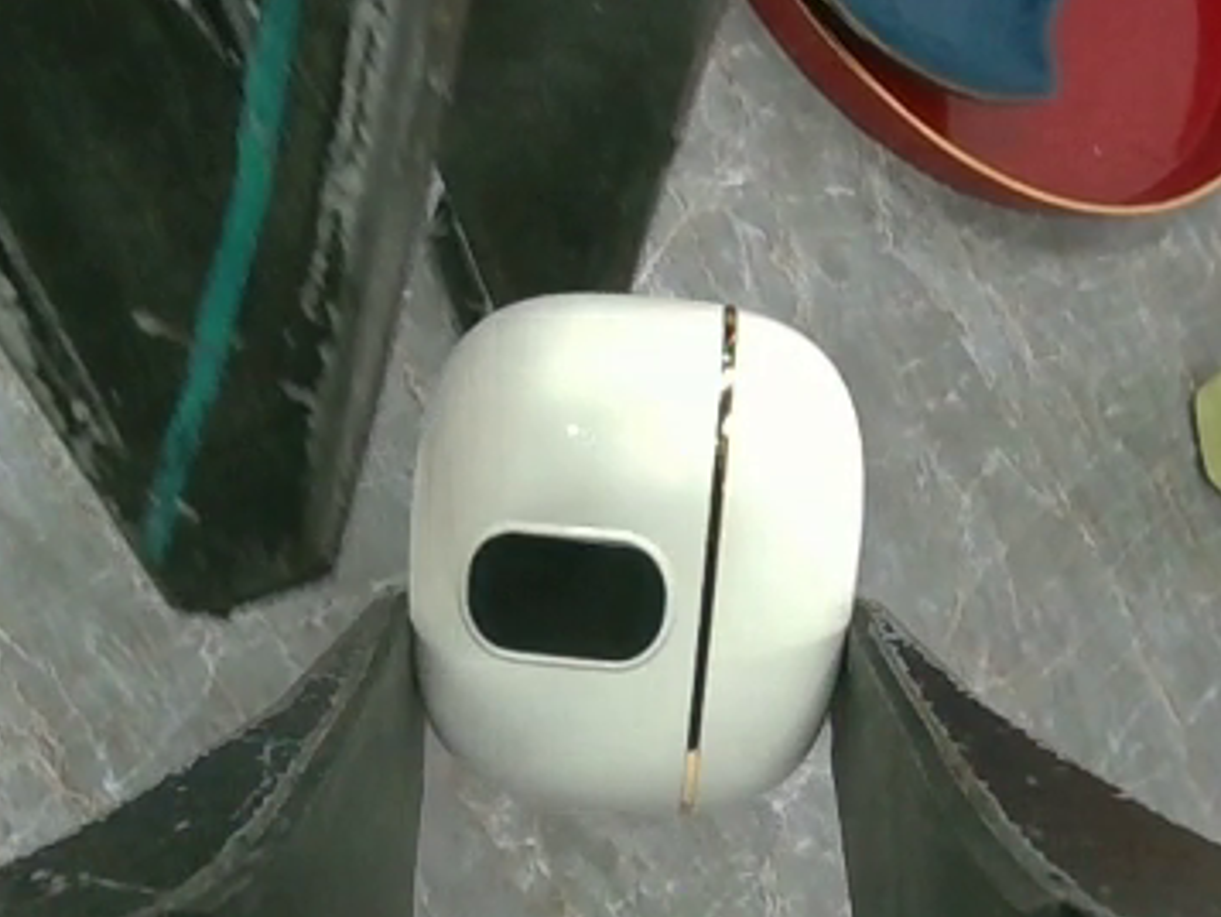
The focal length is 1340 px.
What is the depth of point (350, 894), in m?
0.10
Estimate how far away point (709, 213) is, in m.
0.42
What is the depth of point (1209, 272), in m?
0.53
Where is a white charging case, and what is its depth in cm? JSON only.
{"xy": [641, 470], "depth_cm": 12.4}
